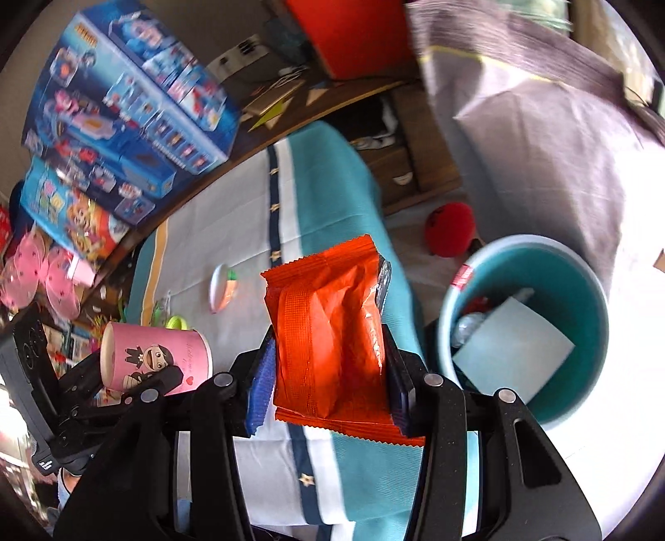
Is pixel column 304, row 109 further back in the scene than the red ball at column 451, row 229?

no

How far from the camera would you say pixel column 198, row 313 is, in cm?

About 35.5 centimeters.

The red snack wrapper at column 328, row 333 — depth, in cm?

9.8 centimeters, roughly.

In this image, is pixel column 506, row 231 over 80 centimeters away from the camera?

no

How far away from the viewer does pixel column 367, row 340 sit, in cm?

The camera is 9.3 centimeters from pixel column 367, row 340.

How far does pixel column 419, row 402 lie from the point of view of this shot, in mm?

68 millimeters or so.

